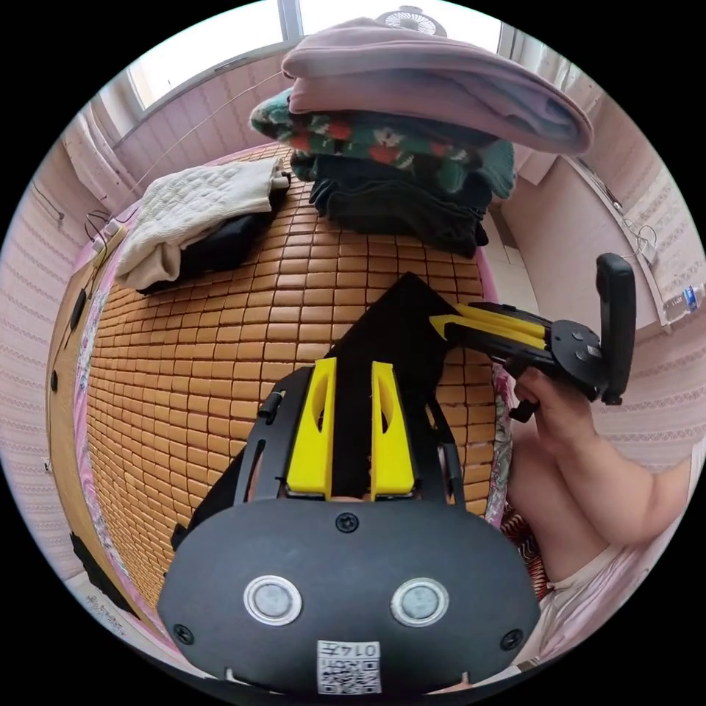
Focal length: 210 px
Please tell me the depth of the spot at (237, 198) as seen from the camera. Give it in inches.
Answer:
About 9.2 inches.
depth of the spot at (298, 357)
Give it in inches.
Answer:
Its depth is about 9.9 inches.
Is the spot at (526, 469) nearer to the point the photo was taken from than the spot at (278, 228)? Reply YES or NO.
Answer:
YES
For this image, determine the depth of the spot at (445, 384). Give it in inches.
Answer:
It's 9.6 inches away.
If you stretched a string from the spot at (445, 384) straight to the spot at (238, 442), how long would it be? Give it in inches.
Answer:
About 10.8 inches, straight-line.
